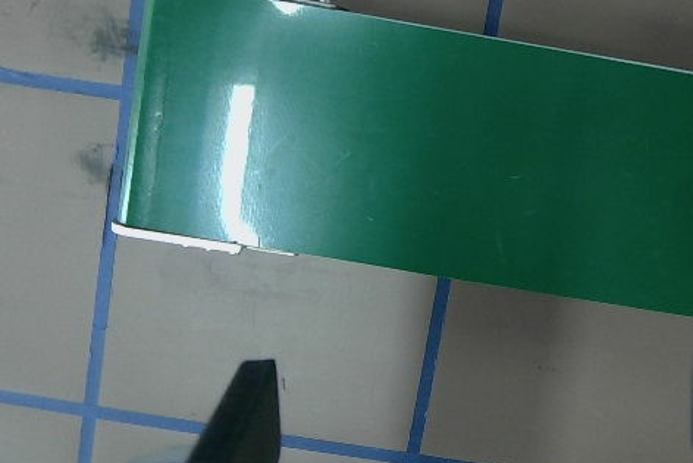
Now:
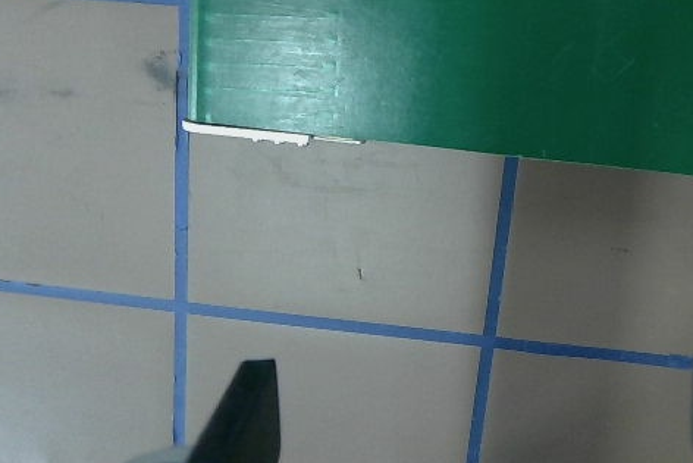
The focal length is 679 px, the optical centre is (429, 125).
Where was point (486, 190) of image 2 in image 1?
[418, 303]
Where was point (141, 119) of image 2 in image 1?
[68, 211]
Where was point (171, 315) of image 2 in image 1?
[78, 419]
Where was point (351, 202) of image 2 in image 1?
[280, 308]
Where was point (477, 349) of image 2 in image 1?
out of view
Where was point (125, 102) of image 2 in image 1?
[53, 192]
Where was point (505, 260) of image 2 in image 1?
[433, 376]
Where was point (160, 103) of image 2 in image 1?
[91, 196]
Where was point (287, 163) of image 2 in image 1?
[217, 266]
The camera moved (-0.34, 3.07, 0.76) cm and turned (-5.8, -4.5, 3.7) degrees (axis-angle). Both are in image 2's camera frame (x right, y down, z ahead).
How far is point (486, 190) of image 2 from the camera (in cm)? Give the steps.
Match in image 1: (418, 303)
Lens distortion: small
Without the rotation = (418, 303) rotated by (5.8, 4.5, -3.7) degrees = (480, 230)
Disparity in y = 230 - 190 = 40 px
Pixels from centre = 230 - 125 = 105 px
Depth = (focal length * move down - pixels from centre * move ahead) / disparity = (679 * 3.07 - 105 * 0.76) / 40 = (2084.53 - 79.8) / 40 = 2004.73 / 40 = 50.1 cm
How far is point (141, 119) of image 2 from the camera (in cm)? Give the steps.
Match in image 1: (68, 211)
Lens distortion: small
Without the rotation = (68, 211) rotated by (5.8, 4.5, -3.7) degrees = (140, 160)
Disparity in y = 160 - 119 = 41 px
Pixels from centre = 160 - 125 = 35 px
Depth = (focal length * move down - pixels from centre * move ahead) / disparity = (679 * 3.07 - 35 * 0.76) / 41 = (2084.53 - 26.6) / 41 = 2057.93 / 41 = 50.2 cm
